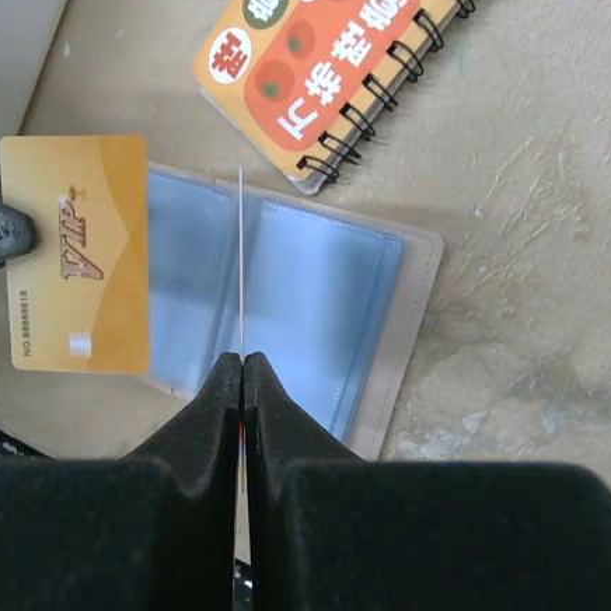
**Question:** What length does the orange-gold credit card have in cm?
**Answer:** Approximately 8.2 centimetres

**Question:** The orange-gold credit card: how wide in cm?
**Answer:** Approximately 4.4 centimetres

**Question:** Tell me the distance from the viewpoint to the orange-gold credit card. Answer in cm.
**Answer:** Approximately 19.5 centimetres

